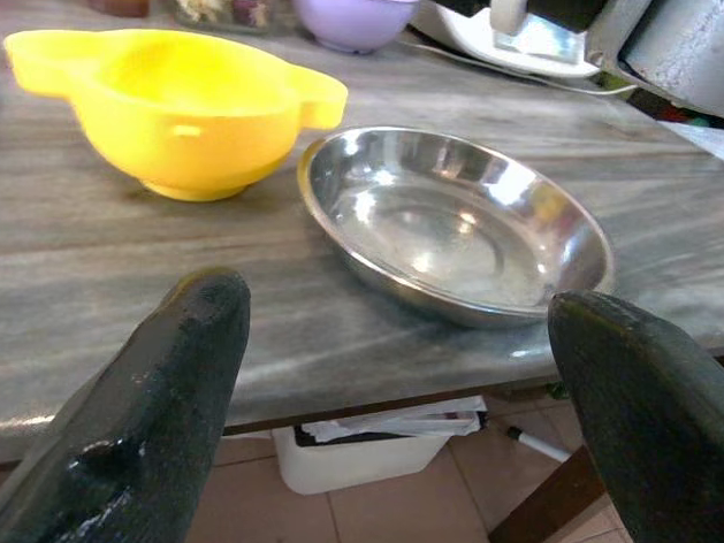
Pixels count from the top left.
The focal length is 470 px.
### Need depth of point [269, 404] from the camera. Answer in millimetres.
About 174 millimetres

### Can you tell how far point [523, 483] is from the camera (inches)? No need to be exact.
About 35 inches

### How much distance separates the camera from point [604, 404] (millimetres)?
About 80 millimetres

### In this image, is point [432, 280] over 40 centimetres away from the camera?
No

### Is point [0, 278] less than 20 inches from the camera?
Yes

